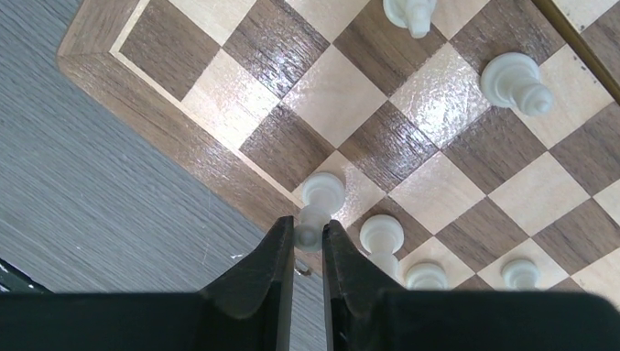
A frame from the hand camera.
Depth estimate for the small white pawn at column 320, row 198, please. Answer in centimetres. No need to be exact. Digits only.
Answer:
17
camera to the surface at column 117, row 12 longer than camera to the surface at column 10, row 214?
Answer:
Nope.
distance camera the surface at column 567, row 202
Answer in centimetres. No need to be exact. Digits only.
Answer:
17
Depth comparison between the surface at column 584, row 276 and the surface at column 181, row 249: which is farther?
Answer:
surface at column 181, row 249
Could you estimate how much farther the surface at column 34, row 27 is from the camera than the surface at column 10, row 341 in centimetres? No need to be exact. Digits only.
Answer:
15
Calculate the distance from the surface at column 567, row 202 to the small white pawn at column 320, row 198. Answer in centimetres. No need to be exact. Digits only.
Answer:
11
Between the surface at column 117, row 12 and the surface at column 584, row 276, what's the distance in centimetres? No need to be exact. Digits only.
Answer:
23
